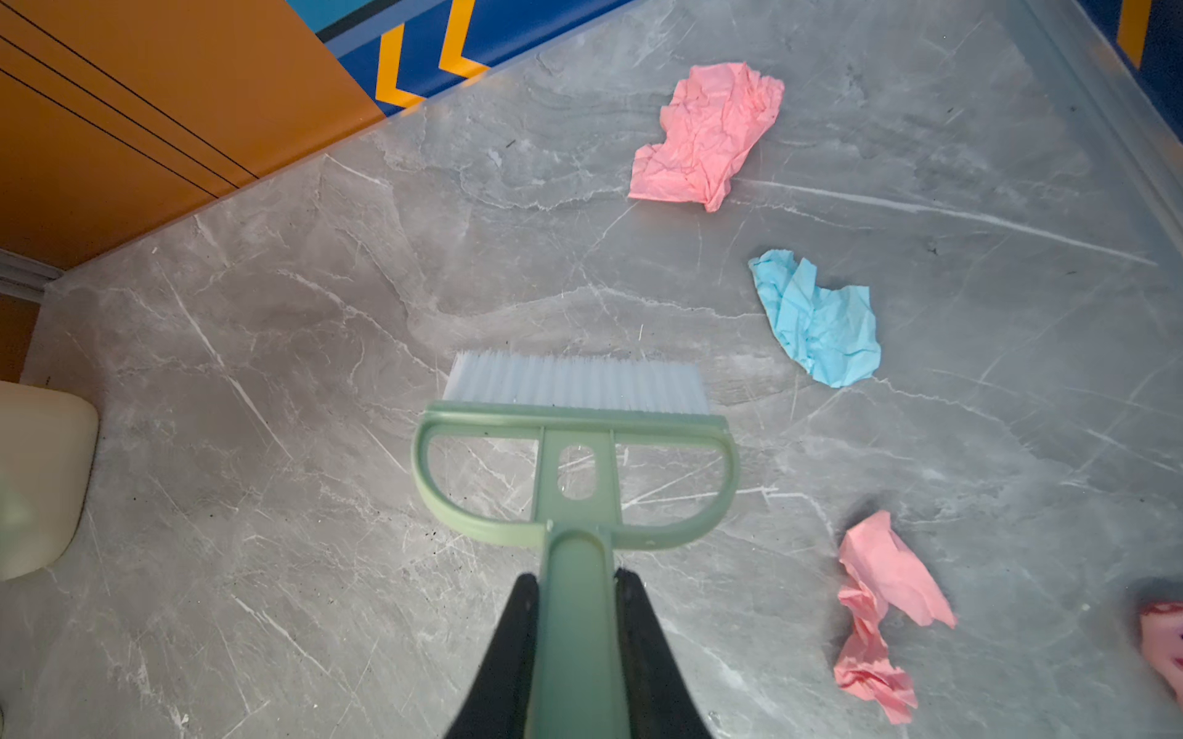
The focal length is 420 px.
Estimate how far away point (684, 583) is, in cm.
25.3
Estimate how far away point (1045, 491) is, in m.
0.212
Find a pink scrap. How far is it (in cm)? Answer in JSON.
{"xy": [721, 111], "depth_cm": 29.0}
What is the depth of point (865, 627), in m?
0.208
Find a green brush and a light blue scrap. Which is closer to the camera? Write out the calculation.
Green brush: at (597, 404), depth ≈ 12.6 cm
Light blue scrap: at (823, 321), depth ≈ 25.7 cm
Compare the depths: 12.6 < 25.7
Closer: green brush
